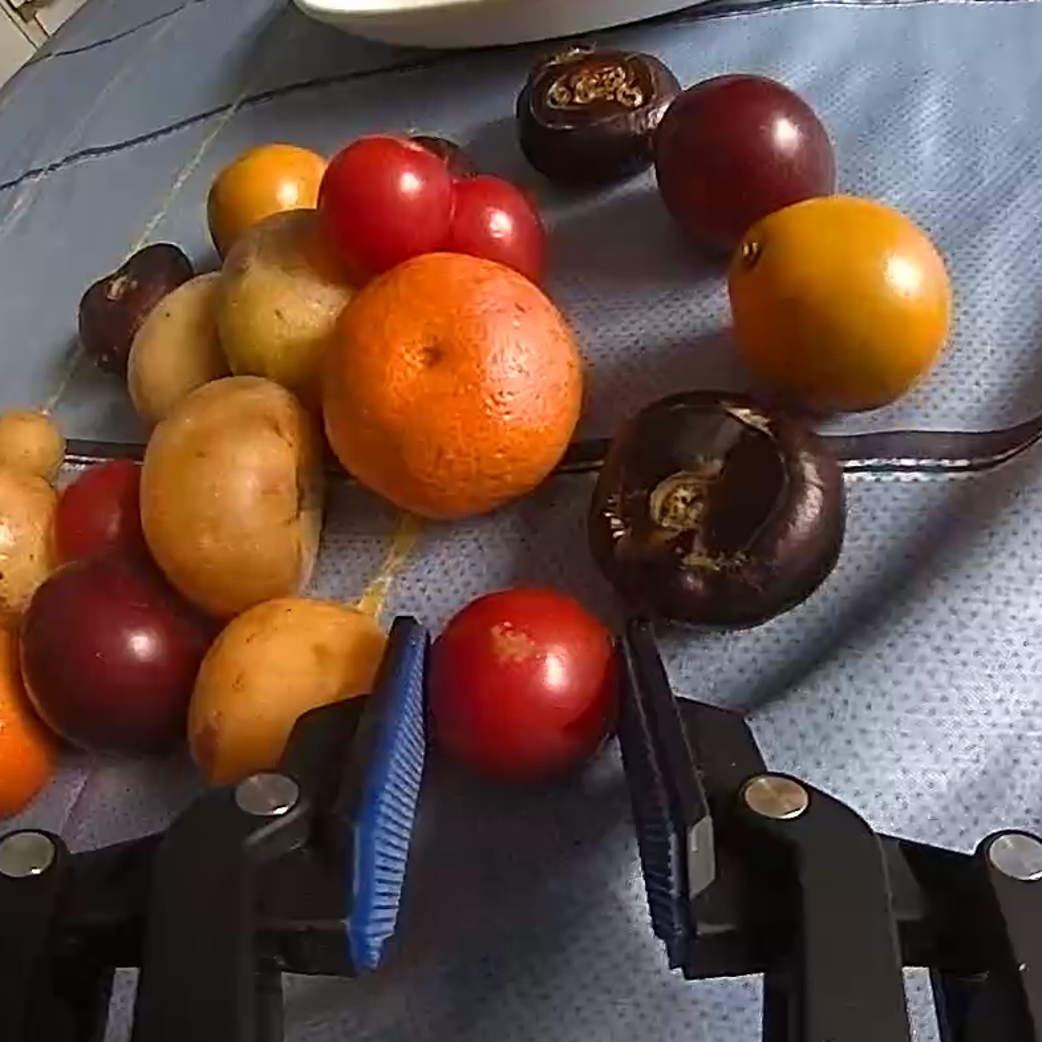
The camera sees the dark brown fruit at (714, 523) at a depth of 118 mm.
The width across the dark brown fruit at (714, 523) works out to 40 mm.
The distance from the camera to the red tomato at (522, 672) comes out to 106 mm.
